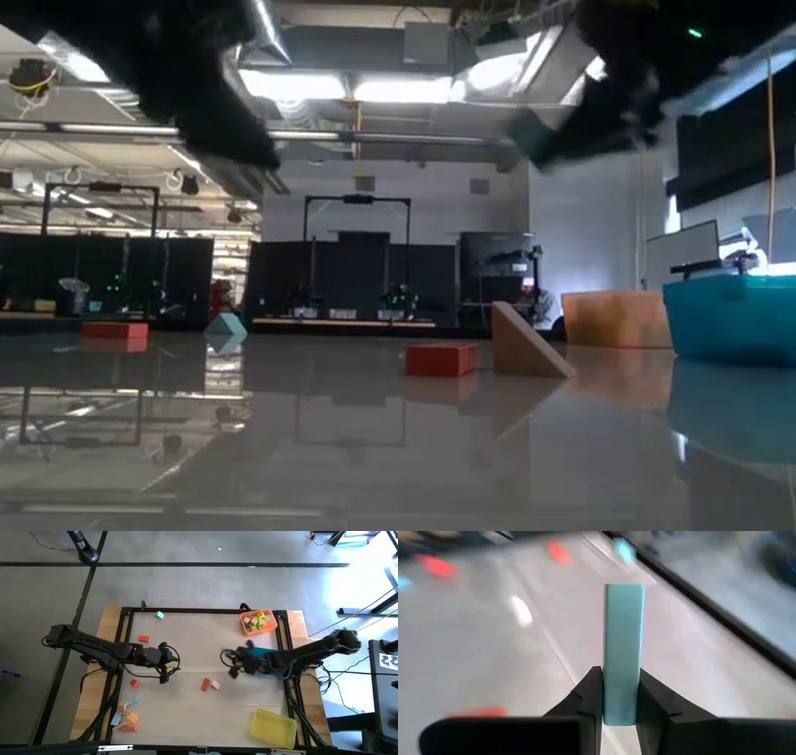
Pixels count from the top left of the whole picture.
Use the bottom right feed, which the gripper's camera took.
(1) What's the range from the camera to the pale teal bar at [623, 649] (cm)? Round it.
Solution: Roughly 8 cm.
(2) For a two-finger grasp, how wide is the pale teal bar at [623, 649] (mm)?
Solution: Roughly 15 mm.
